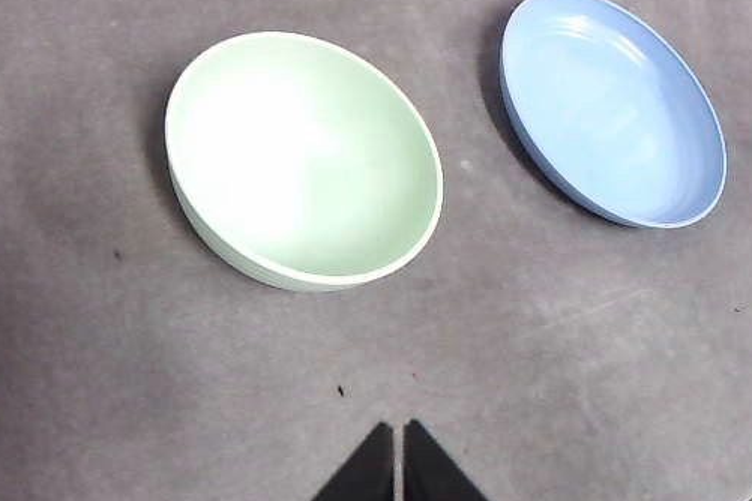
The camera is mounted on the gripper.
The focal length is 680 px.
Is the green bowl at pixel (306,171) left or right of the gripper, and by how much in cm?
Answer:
5.2 cm left.
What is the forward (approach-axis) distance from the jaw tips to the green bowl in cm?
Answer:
I'd say 26.7 cm.
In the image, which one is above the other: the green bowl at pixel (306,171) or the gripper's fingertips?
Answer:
The green bowl at pixel (306,171) appears above the gripper's fingertips in the image.
